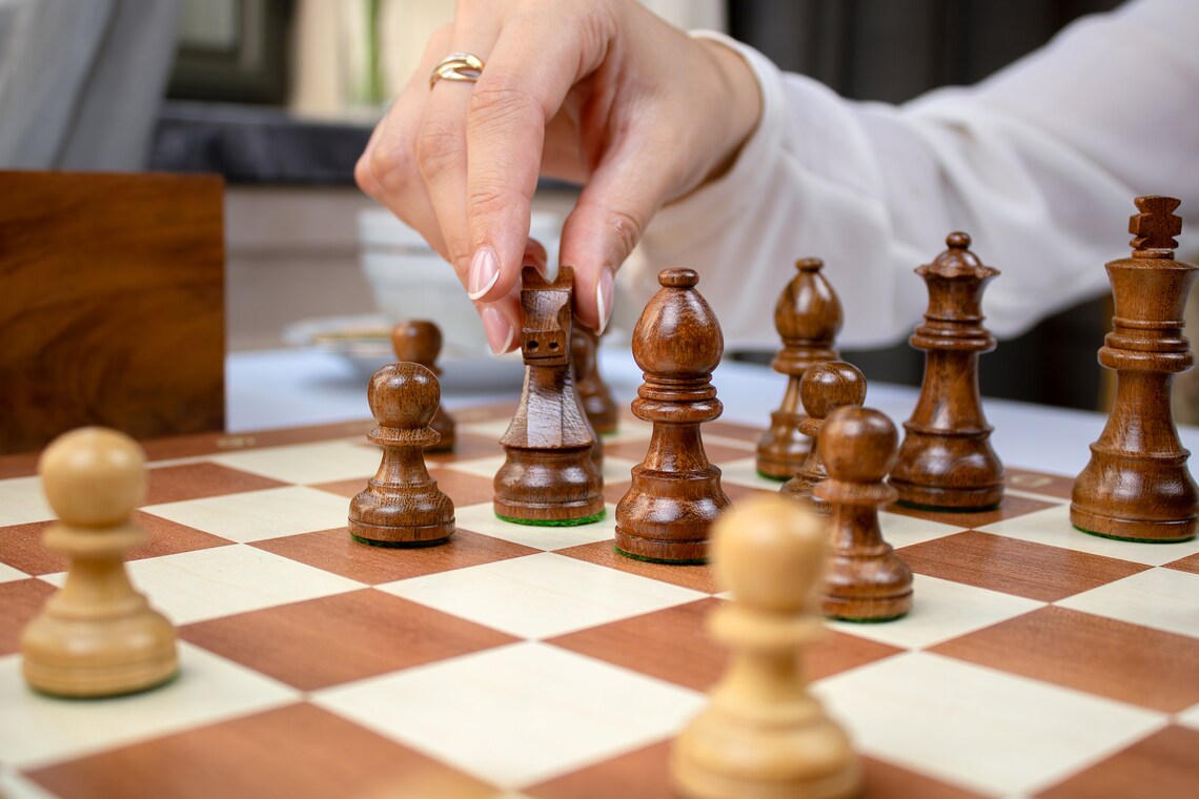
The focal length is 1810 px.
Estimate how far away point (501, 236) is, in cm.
49.5
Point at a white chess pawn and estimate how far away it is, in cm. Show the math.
Location: (97, 576)
Edge pixels: (93, 428), (100, 694)
Span in the image = √((100 - 93)² + (694 - 428)²) = 266 px
Physical span ≈ 4.9 cm
Depth = focal length · physical span / span in the image = 1810 · 4.9 / 266 = 33.3 cm
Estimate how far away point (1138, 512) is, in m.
0.46
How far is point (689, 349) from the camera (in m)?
0.43
